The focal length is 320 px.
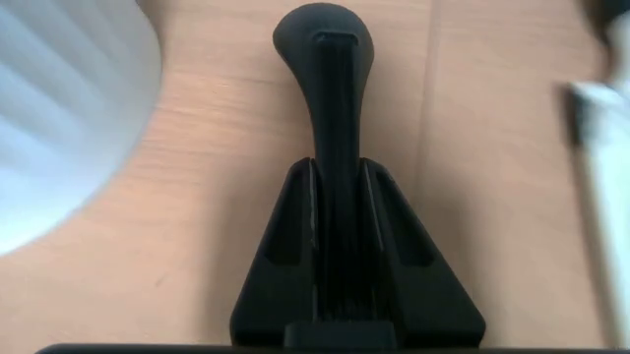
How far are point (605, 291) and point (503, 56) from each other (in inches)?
4.58

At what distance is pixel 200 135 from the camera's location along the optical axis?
6.04 inches

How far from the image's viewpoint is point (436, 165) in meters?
0.14

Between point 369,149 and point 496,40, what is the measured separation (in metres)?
0.10

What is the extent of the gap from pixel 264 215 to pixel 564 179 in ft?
0.42

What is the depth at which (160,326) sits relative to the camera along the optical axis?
0.12 m

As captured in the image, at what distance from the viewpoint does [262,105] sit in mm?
158

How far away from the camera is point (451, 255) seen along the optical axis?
0.12 meters

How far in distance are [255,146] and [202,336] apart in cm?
8.1

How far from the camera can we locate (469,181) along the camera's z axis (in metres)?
0.14

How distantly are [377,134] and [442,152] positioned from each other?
0.03 meters

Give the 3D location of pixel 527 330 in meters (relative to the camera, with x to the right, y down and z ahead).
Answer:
(0.074, 0.054, 0.111)

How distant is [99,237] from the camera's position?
13.5 cm

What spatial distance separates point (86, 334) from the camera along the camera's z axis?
0.395 ft

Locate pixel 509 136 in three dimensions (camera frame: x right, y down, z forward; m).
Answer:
(0.089, -0.018, 0.145)

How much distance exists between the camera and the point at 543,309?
113mm

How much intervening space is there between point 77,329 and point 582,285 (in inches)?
7.42

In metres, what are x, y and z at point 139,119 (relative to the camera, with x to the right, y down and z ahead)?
(-0.082, -0.026, 0.151)
